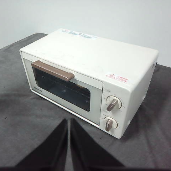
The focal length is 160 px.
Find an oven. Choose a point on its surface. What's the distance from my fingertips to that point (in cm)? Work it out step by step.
Where the fingertips would meet: pixel (69, 123), depth ≈ 12.3 cm
Oven: pixel (94, 74), depth ≈ 37.9 cm
Forward = object depth - fingertip depth = 37.9 - 12.3 = 25.6 cm
Right of the fingertips ≈ 6.1 cm
Down from the fingertips ≈ -5.4 cm
Total distance = sqrt(forward^2 + right^2 + down^2) = sqrt(25.6^2 + 6.1^2 + (-5.4)^2) = 26.9 cm
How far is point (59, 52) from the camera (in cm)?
47.5
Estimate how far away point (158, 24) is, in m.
0.670
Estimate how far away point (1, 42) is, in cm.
152.1
